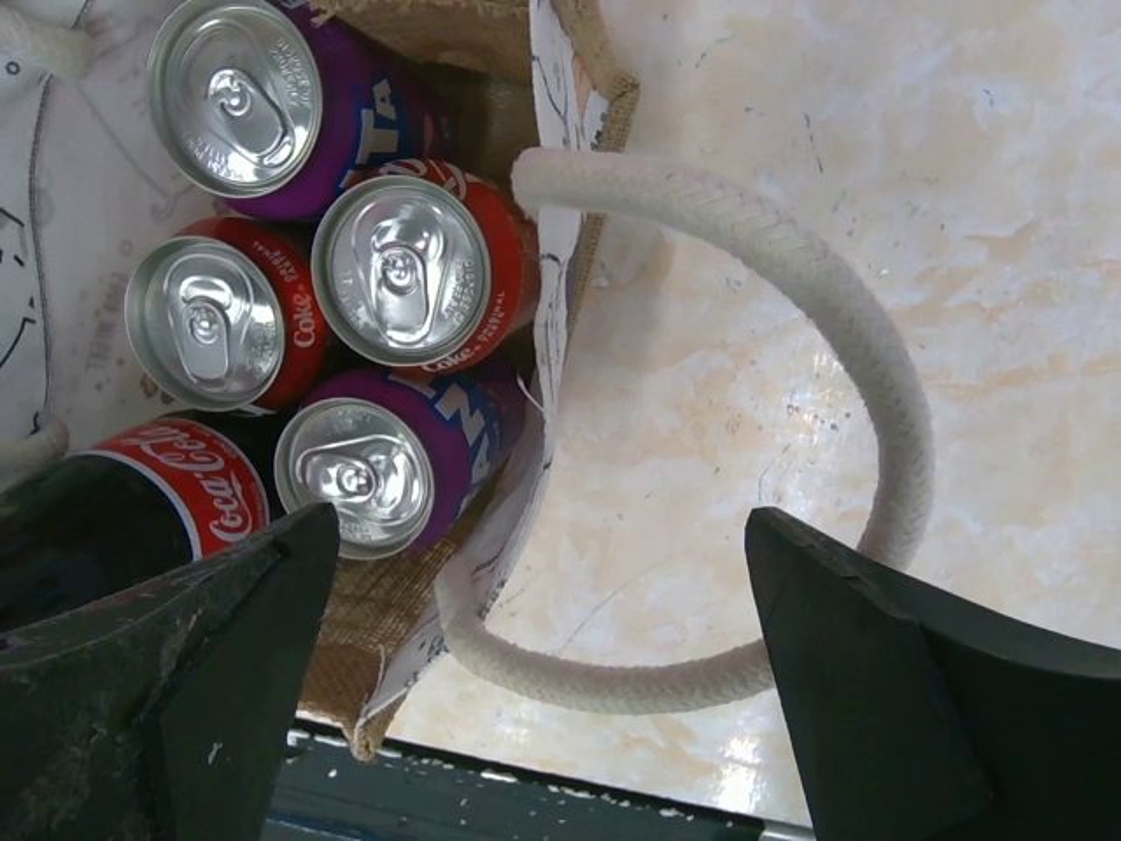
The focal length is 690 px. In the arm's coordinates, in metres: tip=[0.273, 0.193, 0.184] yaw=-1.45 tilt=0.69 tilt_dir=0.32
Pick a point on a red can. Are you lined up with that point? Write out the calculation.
Red can: at (223, 316)
Spot straight below the gripper: (607, 396)
Gap right in the image ~ -0.108 m
Gap up in the image ~ 0.040 m
Image right, in the arm's axes = (cos(yaw), sin(yaw)) = (cos(-1.45), sin(-1.45)) = (0.121, -0.993)
Image up, in the arm's axes = (-sin(yaw), cos(yaw)) = (0.993, 0.121)
Move = gap right * image right + gap up * image up = -0.108 * (0.121, -0.993) + 0.040 * (0.993, 0.121) = (0.027, 0.112) m
Target = tip + move = (0.273, 0.193) + (0.027, 0.112) = (0.300, 0.305) m
Length of the move = sqrt(0.027**2 + 0.112**2) = 0.115 m
Lined up (within 0.02 m)? 0.115 >= 0.02, so no
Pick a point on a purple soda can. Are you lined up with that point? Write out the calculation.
Purple soda can: at (277, 109)
Spot straight below the gripper: (607, 396)
Gap right in the image ~ -0.085 m
Gap up in the image ~ 0.098 m
Image right, in the arm's axes = (cos(yaw), sin(yaw)) = (cos(-1.45), sin(-1.45)) = (0.121, -0.993)
Image up, in the arm's axes = (-sin(yaw), cos(yaw)) = (0.993, 0.121)
Move = gap right * image right + gap up * image up = -0.085 * (0.121, -0.993) + 0.098 * (0.993, 0.121) = (0.087, 0.096) m
Target = tip + move = (0.273, 0.193) + (0.087, 0.096) = (0.360, 0.289) m
Length of the move = sqrt(0.087**2 + 0.096**2) = 0.130 m
Lined up (within 0.02 m)? 0.130 >= 0.02, so no
